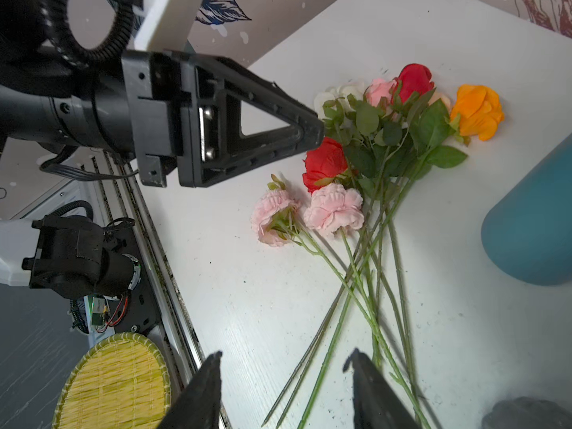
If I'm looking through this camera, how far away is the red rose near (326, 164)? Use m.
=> 0.385 m
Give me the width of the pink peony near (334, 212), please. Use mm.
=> 74 mm
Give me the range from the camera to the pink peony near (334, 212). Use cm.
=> 34.1 cm
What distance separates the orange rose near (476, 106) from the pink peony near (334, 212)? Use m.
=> 0.228 m
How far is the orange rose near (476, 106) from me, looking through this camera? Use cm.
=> 34.8 cm
